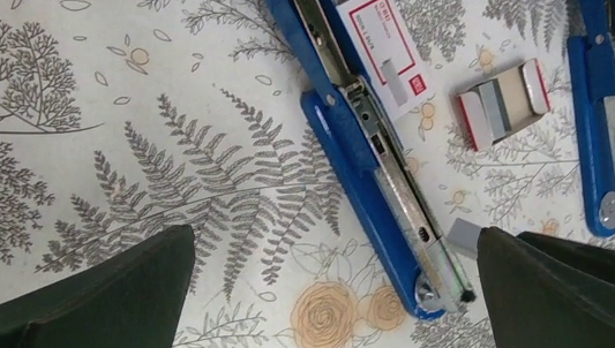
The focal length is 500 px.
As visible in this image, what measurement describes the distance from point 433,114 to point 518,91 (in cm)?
7.4

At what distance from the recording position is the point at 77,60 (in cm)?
21.5

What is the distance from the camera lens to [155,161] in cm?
22.9

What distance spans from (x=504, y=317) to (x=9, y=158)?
0.631ft

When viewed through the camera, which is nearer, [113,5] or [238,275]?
[113,5]

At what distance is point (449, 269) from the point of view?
266 millimetres

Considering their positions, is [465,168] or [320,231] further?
[465,168]

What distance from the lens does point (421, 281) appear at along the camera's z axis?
278mm

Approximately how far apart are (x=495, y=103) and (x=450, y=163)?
0.049 m

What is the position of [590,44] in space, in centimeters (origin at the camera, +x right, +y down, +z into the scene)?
(20.3, -9.3, 34.0)

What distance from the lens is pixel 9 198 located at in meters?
0.205

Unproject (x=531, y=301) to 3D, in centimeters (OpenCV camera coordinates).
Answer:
(4.9, 2.8, 10.5)

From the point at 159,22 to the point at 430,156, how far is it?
166 millimetres

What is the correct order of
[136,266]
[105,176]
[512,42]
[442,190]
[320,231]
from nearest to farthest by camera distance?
[136,266]
[105,176]
[320,231]
[442,190]
[512,42]

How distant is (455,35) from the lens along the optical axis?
0.995 ft

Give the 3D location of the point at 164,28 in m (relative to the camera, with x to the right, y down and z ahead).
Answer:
(-0.065, -0.066, 0.230)

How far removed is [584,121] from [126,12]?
31.1 cm

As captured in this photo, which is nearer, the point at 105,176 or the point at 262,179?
the point at 105,176

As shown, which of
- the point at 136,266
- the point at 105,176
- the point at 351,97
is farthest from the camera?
the point at 351,97

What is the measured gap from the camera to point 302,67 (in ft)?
0.849

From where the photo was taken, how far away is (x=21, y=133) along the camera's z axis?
0.679 feet

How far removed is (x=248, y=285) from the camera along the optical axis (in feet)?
0.812

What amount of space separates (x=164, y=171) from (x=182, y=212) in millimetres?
21
